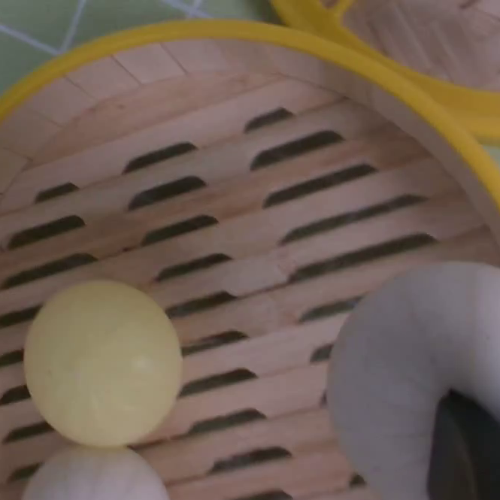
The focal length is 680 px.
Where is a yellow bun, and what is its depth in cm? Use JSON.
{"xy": [102, 350], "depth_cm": 21.7}
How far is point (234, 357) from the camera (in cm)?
24.8
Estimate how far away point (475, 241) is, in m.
0.23
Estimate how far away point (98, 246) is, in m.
0.26
